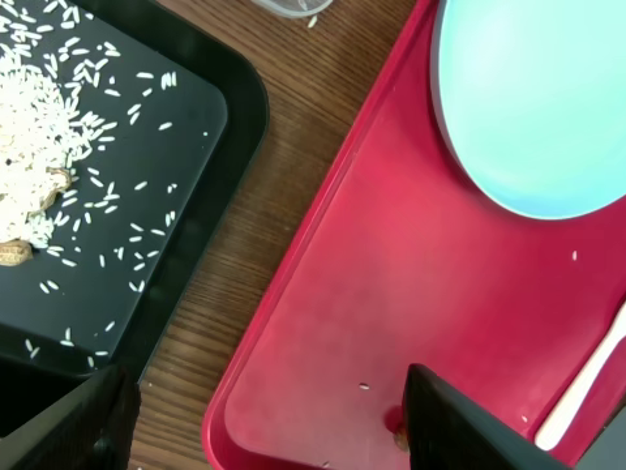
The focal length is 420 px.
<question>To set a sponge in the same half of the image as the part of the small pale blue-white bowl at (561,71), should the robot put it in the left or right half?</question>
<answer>right</answer>
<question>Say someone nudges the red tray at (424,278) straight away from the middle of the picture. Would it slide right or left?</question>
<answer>right</answer>
